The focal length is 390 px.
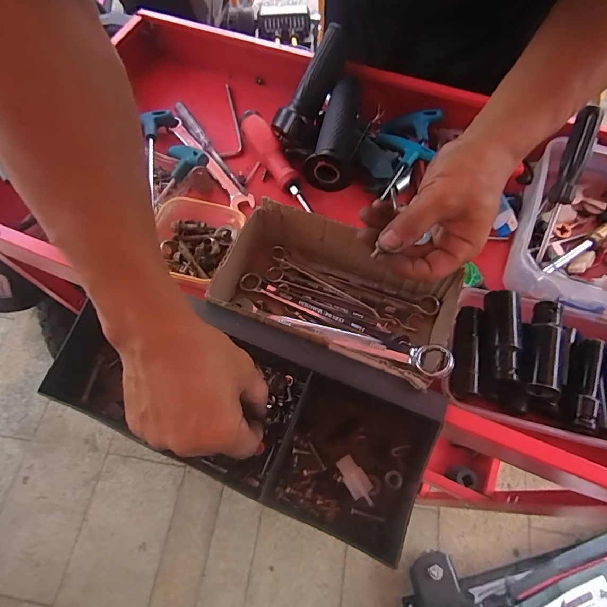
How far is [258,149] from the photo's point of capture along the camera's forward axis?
44.5cm

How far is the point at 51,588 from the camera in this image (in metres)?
0.81

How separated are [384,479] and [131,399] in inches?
7.98

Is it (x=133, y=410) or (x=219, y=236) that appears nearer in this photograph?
(x=133, y=410)

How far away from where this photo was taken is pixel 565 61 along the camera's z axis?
27.7 centimetres

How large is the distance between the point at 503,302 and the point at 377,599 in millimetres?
789

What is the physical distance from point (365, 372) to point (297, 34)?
0.75m

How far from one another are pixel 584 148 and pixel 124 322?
0.43 meters

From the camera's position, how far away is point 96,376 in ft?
1.16

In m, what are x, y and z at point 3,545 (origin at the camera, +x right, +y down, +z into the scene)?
(-0.640, 0.517, 0.833)

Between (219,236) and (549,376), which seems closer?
(549,376)

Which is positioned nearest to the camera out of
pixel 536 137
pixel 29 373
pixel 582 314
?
pixel 536 137

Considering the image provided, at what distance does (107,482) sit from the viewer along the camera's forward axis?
898 millimetres

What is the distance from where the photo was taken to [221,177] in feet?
1.47

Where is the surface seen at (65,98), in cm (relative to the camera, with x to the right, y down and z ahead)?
(-12.6, -10.8, 20.6)

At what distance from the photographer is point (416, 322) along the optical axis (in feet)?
1.23

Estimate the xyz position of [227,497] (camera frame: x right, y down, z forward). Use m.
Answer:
(-0.172, 0.442, 0.889)

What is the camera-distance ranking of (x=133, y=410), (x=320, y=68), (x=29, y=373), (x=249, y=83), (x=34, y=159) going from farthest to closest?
(x=29, y=373) → (x=249, y=83) → (x=320, y=68) → (x=133, y=410) → (x=34, y=159)

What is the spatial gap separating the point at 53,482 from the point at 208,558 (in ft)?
1.30

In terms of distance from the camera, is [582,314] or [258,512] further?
[258,512]

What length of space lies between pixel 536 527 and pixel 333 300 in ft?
2.80

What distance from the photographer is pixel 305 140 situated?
1.480 ft

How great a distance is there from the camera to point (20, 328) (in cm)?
104.5
